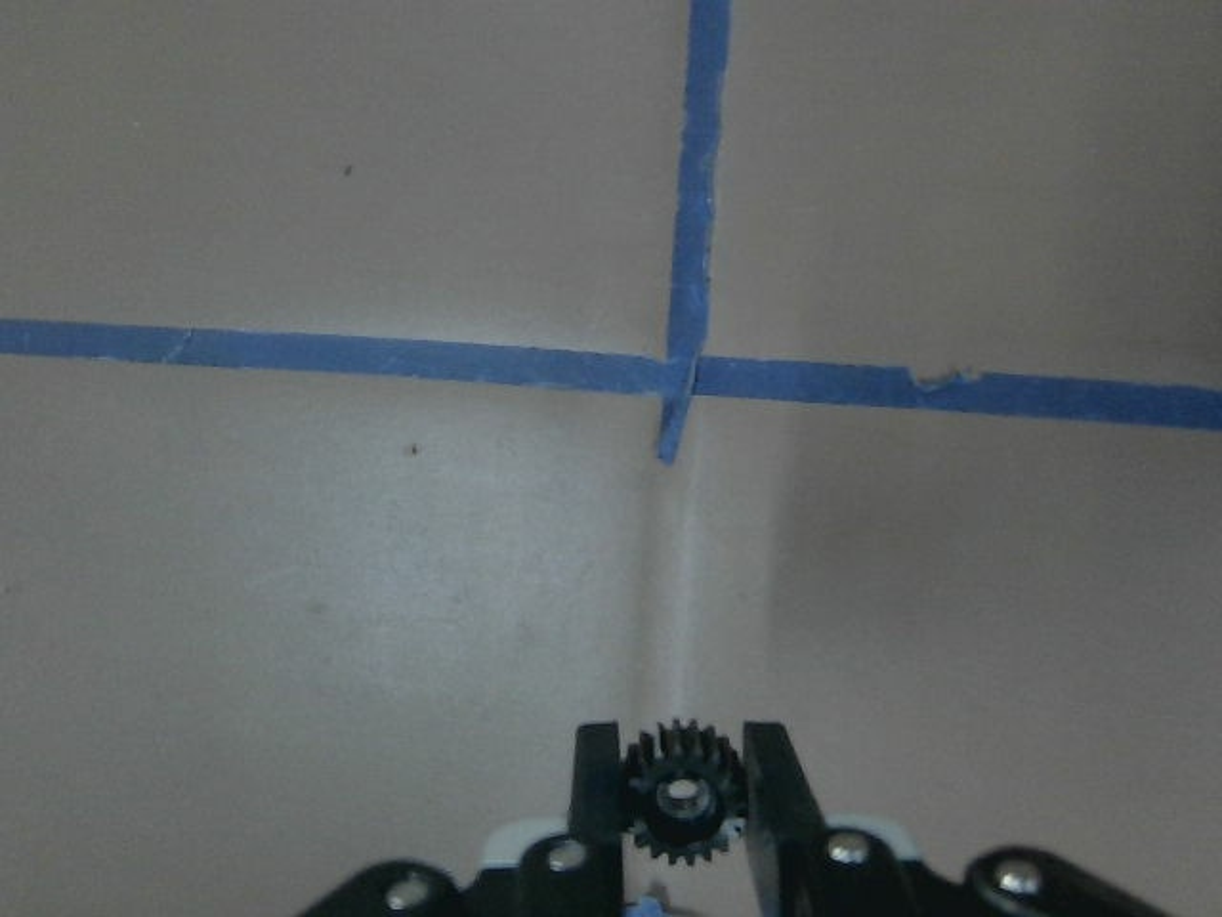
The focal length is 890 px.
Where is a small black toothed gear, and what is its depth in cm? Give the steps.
Pixel: (684, 782)
Edges: (680, 724), (690, 863)
Size in the image = √((690 - 680)² + (863 - 724)²) = 139 px
Actual size ≈ 2.4 cm
Depth = focal length · actual size / size in the image = 890 · 2.4 / 139 = 15.4 cm
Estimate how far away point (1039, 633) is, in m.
0.215
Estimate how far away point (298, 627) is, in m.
0.243
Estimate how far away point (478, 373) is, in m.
0.231
